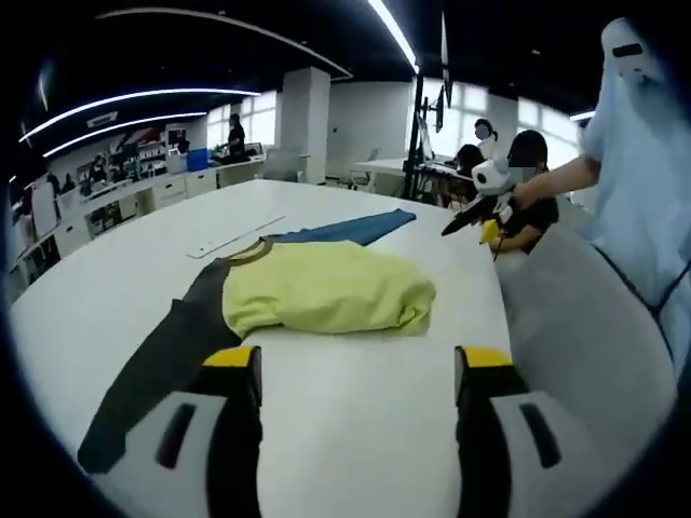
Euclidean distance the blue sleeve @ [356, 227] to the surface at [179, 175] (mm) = 2184
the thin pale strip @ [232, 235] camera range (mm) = 490
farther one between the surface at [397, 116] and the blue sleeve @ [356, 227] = surface at [397, 116]
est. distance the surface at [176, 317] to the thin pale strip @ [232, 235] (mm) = 290
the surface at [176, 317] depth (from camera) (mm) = 237
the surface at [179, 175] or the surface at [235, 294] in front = surface at [235, 294]
